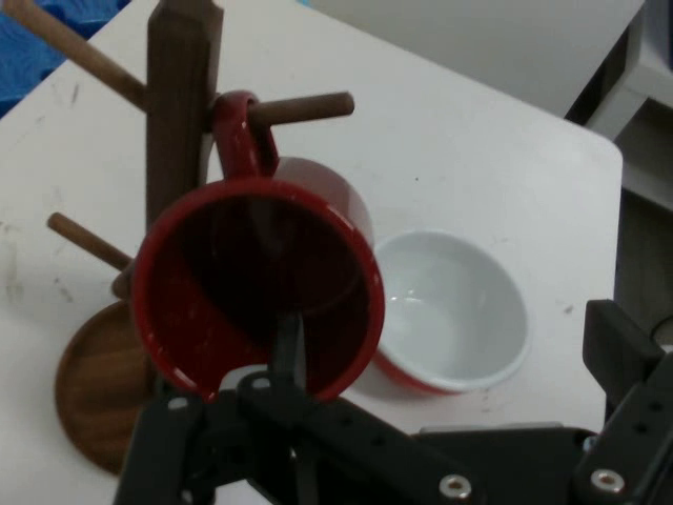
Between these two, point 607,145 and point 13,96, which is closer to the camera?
point 13,96

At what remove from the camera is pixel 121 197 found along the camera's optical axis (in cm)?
56.8

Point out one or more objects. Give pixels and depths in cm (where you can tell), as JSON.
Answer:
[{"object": "red mug", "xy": [258, 284]}, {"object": "mug tree", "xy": [178, 96], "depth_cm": 26.0}, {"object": "table", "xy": [473, 138], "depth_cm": 76.5}, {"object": "bowl", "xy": [452, 305], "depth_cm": 56.4}]

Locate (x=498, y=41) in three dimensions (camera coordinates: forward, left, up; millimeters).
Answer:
(1214, -306, 399)

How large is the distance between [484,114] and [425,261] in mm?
312

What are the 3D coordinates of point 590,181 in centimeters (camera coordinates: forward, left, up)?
(77.4, -30.6, 8.5)

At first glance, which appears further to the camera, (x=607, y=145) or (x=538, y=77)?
(x=538, y=77)

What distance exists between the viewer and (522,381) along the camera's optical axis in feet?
1.866

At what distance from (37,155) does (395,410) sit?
38.5cm

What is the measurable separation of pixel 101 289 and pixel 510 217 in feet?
1.401

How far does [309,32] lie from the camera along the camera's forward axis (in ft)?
2.638

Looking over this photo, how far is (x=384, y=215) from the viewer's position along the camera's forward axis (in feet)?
2.120

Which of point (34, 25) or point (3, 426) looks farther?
point (3, 426)

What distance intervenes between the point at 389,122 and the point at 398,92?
0.204 ft

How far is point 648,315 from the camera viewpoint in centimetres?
163.4

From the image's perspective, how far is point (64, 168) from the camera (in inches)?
22.47

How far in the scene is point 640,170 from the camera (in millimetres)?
1648

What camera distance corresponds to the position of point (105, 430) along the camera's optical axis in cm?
42.5
